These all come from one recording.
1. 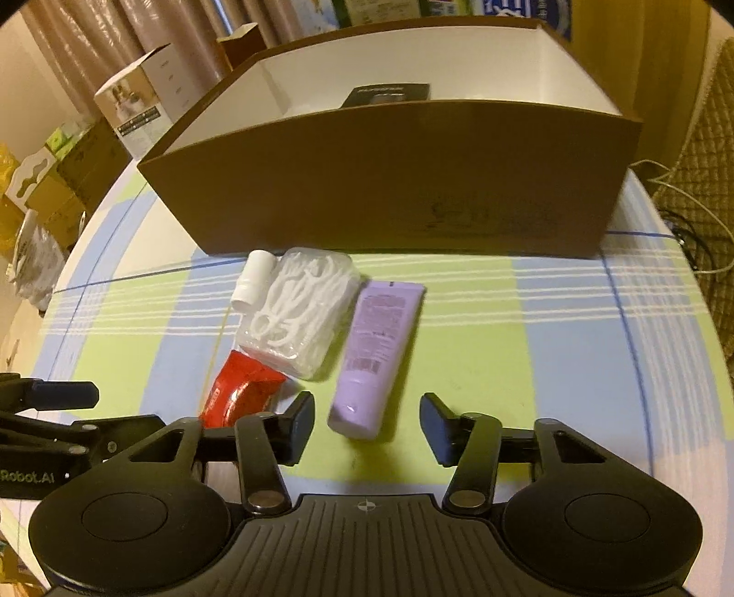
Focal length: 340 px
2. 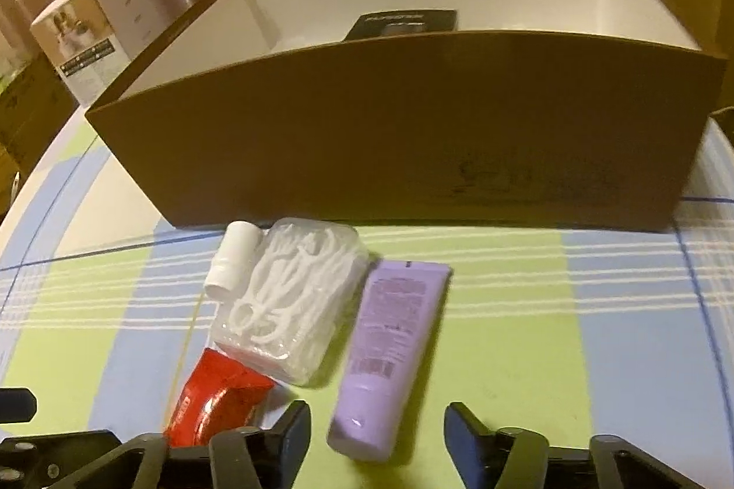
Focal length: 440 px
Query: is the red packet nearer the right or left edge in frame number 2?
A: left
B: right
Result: A
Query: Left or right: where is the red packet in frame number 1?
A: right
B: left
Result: B
